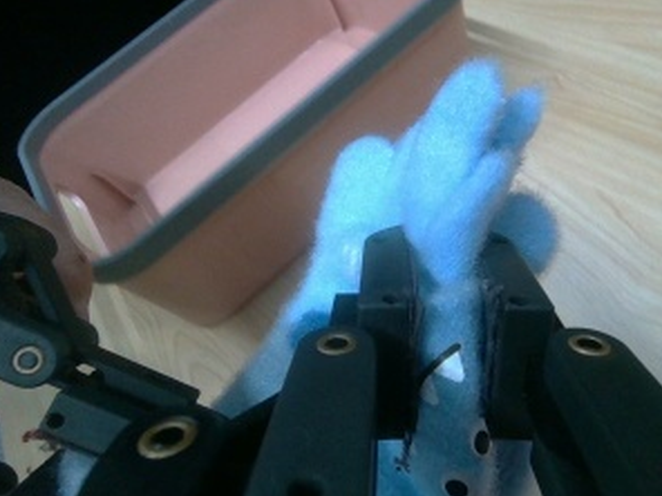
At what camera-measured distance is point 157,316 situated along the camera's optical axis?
33.0 centimetres

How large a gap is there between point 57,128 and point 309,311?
1.115ft

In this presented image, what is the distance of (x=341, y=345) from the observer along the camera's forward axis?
0.240ft

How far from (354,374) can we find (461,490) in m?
0.03

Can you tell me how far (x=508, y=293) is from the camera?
74 millimetres

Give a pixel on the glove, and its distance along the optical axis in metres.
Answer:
(450, 182), 0.080 metres

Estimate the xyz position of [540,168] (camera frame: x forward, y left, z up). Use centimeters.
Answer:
(26.7, -12.0, 4.6)

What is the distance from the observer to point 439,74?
286mm

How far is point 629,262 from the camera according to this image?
0.22 metres

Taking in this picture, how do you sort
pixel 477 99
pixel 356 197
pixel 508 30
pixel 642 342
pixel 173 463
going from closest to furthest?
pixel 173 463 < pixel 477 99 < pixel 356 197 < pixel 642 342 < pixel 508 30

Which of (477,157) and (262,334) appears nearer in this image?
(477,157)

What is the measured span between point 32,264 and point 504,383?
0.09m

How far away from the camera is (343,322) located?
81 mm

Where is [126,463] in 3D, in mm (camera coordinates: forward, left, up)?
(55, 22, -23)

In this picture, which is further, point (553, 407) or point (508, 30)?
point (508, 30)

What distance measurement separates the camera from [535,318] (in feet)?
0.23

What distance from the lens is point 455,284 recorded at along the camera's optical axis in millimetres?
82

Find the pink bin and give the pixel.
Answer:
[249,126]

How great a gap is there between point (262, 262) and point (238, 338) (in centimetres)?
4.7
